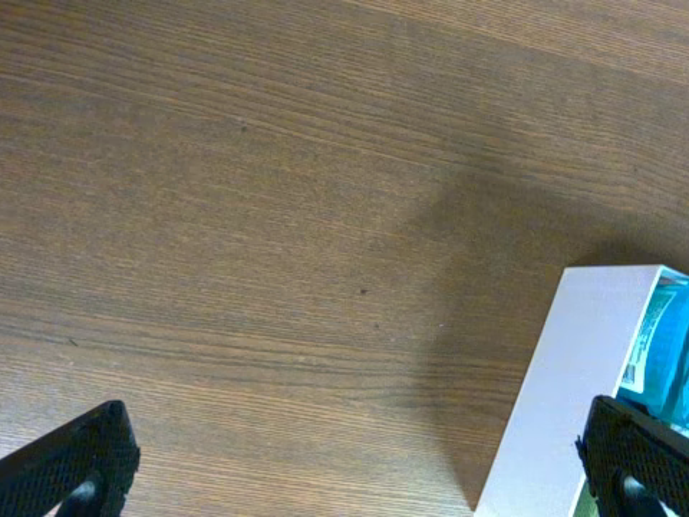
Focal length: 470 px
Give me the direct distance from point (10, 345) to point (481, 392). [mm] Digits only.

315

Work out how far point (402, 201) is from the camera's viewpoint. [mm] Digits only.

330

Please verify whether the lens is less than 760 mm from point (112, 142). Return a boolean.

true

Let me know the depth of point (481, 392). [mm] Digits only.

329

